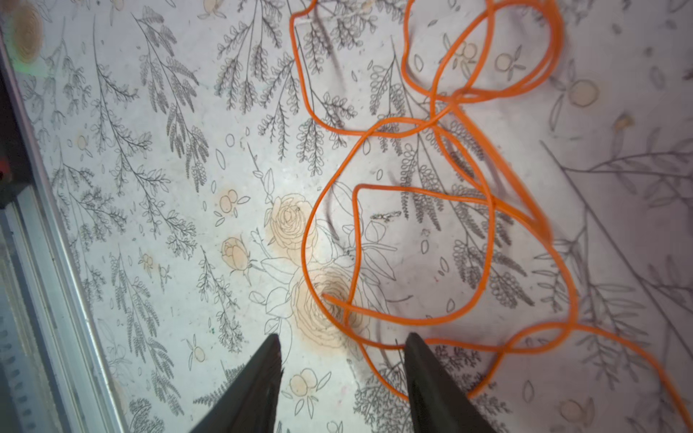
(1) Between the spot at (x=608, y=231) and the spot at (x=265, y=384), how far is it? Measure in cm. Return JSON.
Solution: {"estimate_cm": 12.5}
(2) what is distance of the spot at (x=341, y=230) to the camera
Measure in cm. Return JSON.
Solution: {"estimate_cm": 11.4}
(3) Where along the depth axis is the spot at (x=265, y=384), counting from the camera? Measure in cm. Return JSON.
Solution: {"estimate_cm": 7.7}
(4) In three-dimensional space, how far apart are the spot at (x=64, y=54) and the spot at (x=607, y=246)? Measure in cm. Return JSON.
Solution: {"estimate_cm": 32.1}
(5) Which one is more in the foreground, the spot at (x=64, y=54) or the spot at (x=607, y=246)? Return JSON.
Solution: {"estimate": "spot at (x=607, y=246)"}
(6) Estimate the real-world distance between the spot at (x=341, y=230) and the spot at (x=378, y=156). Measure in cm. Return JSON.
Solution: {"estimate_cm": 3.6}
